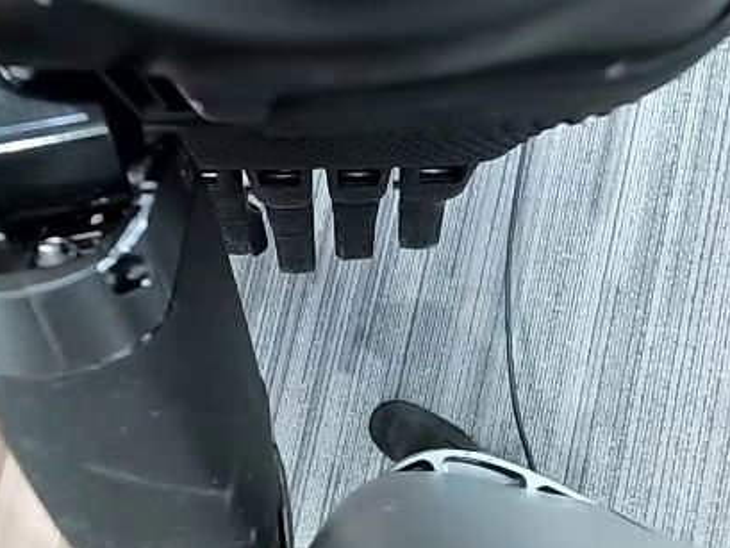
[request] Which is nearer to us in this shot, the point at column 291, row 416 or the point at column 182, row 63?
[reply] The point at column 182, row 63.
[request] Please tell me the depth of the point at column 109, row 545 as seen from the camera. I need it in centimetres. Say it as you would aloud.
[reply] Seven centimetres.
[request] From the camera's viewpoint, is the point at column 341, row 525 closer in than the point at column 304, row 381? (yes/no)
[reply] Yes.
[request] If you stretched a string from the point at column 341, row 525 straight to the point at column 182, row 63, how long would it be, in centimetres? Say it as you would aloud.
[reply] Nine centimetres.
